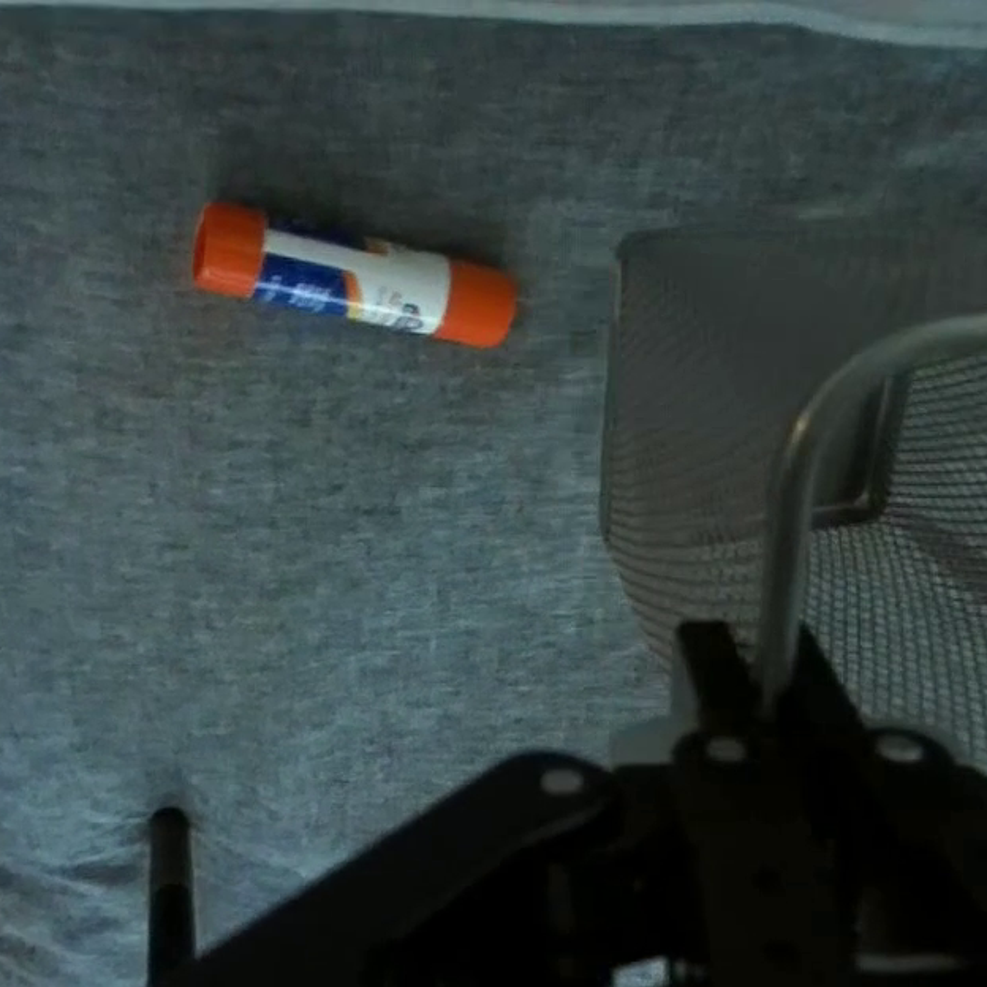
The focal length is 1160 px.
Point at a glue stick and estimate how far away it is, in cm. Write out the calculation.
Location: (276, 263)
Opposite edges: (195, 242), (514, 308)
Apparent size = sqrt((514 - 195)^2 + (308 - 242)^2) = 326 px
Physical size: about 10.8 cm
Distance = focal length * physical size / apparent size = 1160 * 10.8 / 326 = 38.4 cm
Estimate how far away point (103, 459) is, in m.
0.431
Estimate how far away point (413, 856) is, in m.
0.107
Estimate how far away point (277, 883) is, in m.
0.596
